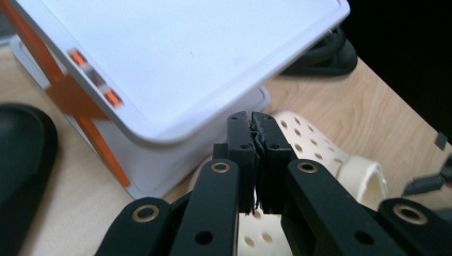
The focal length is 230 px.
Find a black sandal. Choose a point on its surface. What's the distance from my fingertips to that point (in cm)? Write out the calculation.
Where the fingertips would meet: pixel (246, 132), depth ≈ 11.2 cm
Black sandal: pixel (20, 160), depth ≈ 20.7 cm
Forward = object depth − fingertip depth = 20.7 − 11.2 = 9.5 cm
Right of the fingertips ≈ -19.5 cm
Down from the fingertips ≈ 2.7 cm
Total distance = √(forward² + right² + down²) = √(9.5² + (-19.5)² + 2.7²) = 21.9 cm
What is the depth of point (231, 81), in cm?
13.7
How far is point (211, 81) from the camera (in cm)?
13.3
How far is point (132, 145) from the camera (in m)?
0.262
